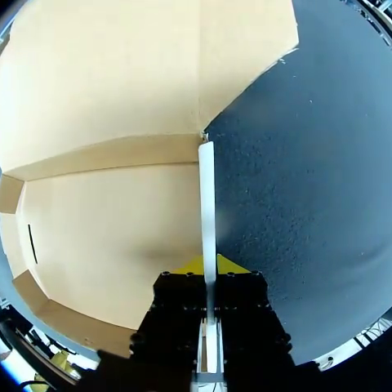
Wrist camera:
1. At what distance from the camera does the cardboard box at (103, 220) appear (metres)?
Approximately 0.107 metres
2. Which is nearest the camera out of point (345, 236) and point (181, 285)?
Point (181, 285)
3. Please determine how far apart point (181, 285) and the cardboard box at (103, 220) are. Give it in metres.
Approximately 0.072 metres
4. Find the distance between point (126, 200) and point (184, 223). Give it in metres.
Approximately 0.040 metres
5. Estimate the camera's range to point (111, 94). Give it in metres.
Approximately 0.099 metres
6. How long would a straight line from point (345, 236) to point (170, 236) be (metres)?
Approximately 0.135 metres
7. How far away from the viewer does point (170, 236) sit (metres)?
Approximately 0.102 metres
